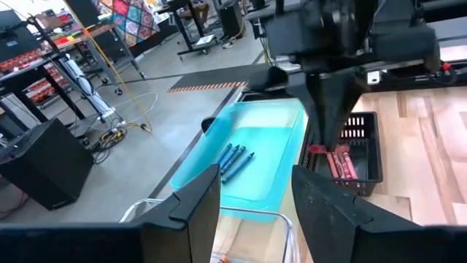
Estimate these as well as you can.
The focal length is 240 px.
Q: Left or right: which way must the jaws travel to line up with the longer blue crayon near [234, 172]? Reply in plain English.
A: To line up with the longer blue crayon near [234, 172], the gripper must shift left.
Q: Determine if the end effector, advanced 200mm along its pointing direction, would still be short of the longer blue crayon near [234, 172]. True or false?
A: true
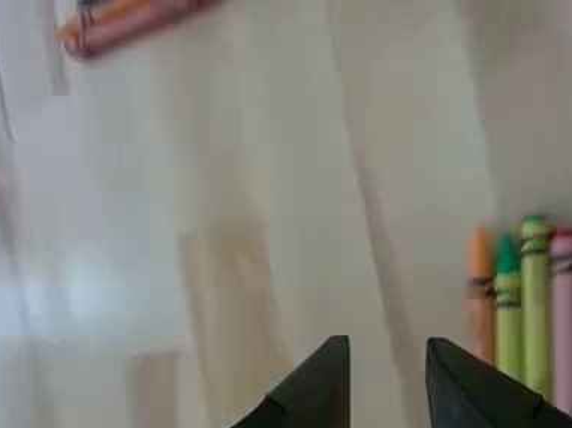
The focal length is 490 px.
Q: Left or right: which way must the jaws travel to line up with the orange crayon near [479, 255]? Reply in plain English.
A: To line up with the orange crayon near [479, 255], the gripper must shift right.
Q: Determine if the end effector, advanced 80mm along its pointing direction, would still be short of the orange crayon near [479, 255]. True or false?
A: false
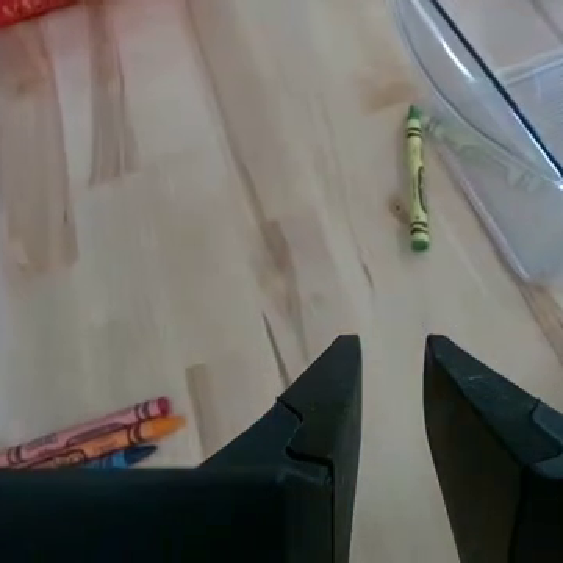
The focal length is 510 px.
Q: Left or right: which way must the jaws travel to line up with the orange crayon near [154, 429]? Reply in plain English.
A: To line up with the orange crayon near [154, 429], the gripper must shift left.
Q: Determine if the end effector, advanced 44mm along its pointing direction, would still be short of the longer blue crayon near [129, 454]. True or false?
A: true
